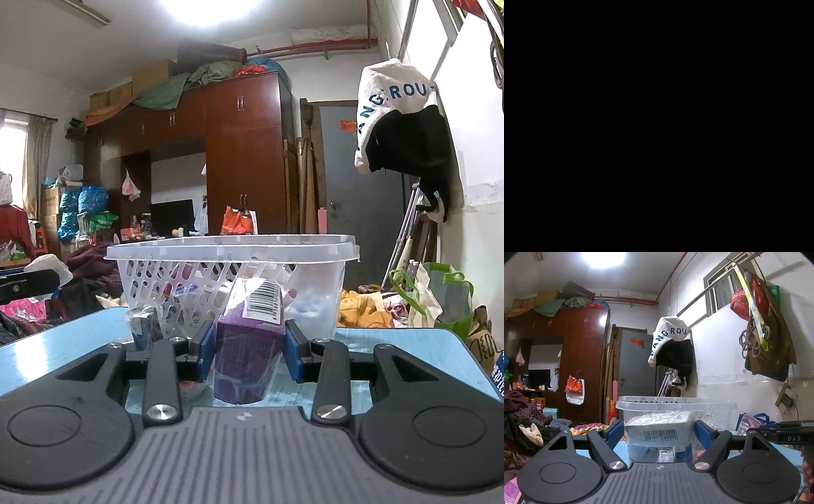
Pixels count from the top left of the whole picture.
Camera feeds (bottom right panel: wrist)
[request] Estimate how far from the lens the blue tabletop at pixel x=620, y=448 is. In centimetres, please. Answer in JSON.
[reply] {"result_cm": 34.0}
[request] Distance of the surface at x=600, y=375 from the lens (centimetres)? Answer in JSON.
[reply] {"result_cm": 234.7}
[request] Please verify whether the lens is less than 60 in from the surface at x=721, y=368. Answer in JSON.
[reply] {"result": true}
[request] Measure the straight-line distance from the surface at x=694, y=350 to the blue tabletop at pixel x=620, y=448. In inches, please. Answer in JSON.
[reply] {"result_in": 56.3}
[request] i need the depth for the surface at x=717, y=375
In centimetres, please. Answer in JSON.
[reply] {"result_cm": 116.5}
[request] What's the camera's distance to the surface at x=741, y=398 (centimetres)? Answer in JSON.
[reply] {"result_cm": 89.3}
